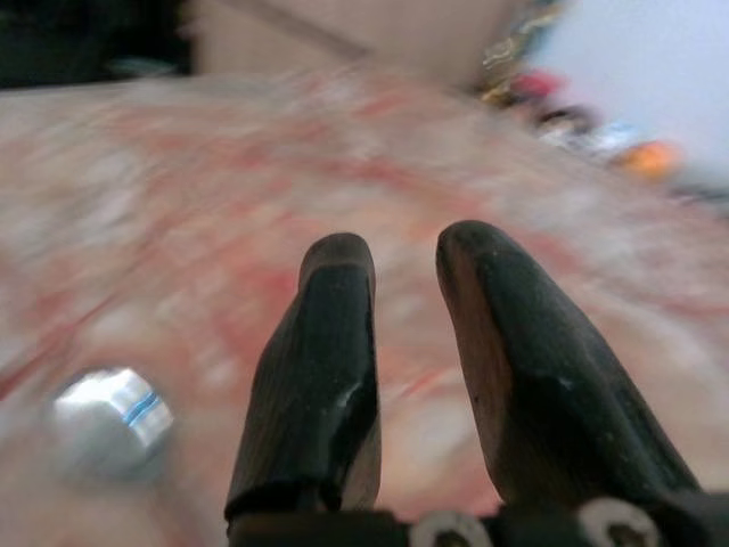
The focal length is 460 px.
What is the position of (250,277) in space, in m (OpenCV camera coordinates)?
(-0.076, 0.008, 0.308)

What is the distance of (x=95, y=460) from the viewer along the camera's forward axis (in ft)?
0.626

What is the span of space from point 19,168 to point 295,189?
8.29 inches

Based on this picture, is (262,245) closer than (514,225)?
Yes

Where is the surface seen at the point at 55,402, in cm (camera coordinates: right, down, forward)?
(-14.0, 6.2, 20.8)

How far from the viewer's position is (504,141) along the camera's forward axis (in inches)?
32.57

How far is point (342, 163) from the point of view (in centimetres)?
50.2

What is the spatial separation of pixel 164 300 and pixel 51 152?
0.204m

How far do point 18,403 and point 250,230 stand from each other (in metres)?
0.185

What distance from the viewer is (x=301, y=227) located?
0.377 meters

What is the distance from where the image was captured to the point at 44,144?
1.252 feet

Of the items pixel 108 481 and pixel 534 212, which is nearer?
pixel 108 481

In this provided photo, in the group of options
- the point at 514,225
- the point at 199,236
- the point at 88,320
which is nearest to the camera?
the point at 88,320

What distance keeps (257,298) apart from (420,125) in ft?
1.871

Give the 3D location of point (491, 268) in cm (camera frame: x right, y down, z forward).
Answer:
(2.1, 0.0, 7.4)

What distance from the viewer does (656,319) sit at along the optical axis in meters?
0.392

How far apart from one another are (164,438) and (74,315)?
93mm

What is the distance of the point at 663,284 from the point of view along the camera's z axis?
45.0 cm

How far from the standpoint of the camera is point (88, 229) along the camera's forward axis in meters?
0.305

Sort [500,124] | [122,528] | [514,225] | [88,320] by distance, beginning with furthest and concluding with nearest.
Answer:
[500,124] → [514,225] → [88,320] → [122,528]

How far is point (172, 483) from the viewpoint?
19.2 centimetres

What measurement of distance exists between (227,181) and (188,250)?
0.371ft

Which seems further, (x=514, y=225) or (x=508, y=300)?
(x=514, y=225)
